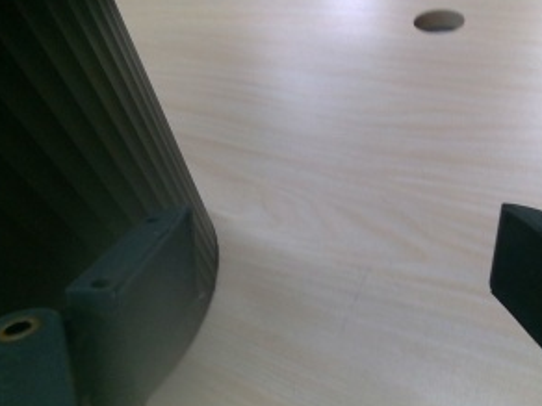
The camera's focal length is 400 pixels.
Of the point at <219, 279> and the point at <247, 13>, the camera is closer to the point at <219, 279>.
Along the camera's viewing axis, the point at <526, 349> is 18 cm out.
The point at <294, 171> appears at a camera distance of 30 cm.
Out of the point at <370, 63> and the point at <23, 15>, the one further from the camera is the point at <370, 63>.
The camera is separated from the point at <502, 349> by 19 cm.
